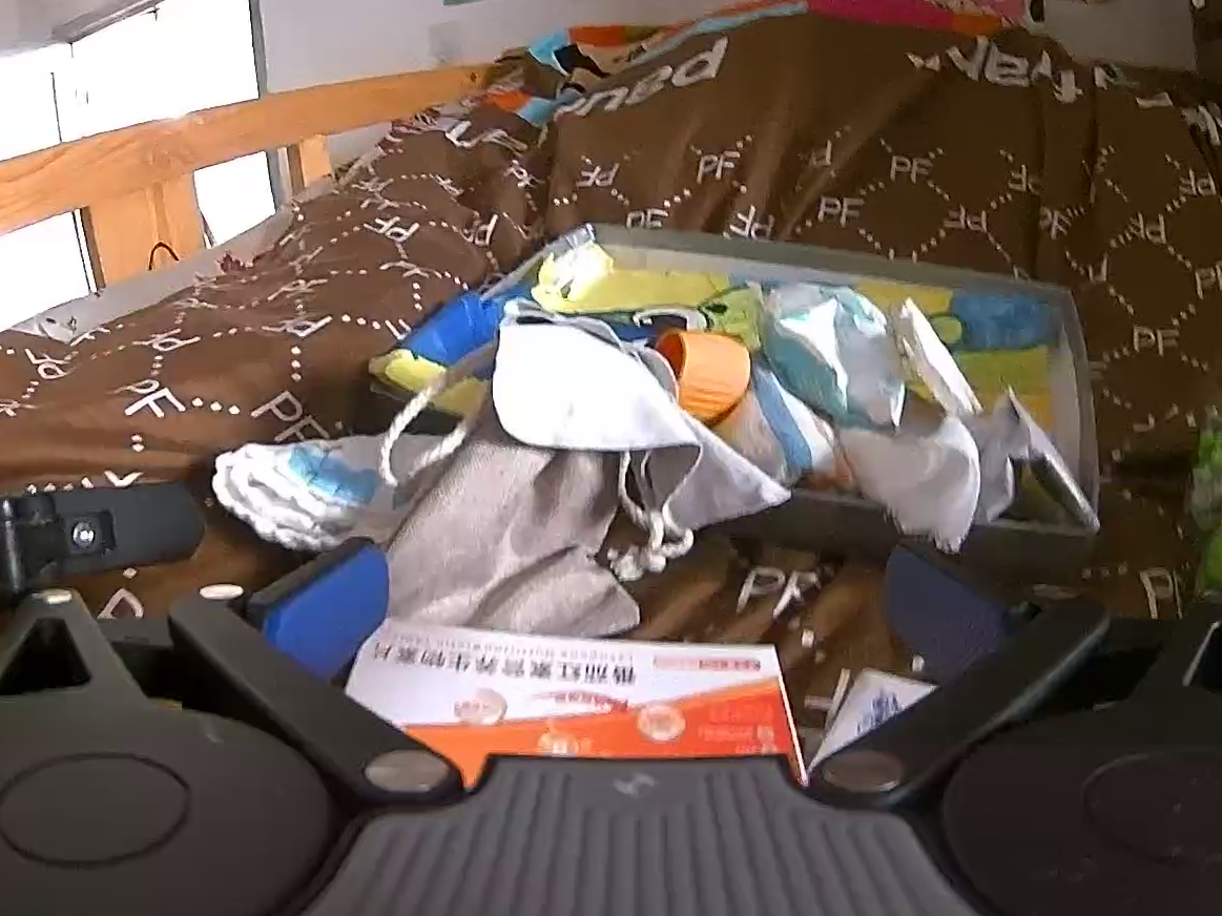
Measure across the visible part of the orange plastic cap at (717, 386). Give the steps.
Real size: about 4.1 cm
Edges: (693, 329), (731, 418)
Size in pixels = sqrt((731 - 693)^2 + (418 - 329)^2) = 97 px
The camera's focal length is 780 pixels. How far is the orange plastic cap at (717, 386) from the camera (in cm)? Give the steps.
Distance from the camera = focal length * real size / size in pixels = 780 * 4.1 / 97 = 33.0 cm
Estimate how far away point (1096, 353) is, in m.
0.410
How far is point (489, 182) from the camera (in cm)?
68.3
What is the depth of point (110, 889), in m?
0.034
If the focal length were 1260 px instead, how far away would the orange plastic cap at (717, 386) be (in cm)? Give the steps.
Distance from the camera = focal length * real size / size in pixels = 1260 * 4.1 / 97 = 53.3 cm
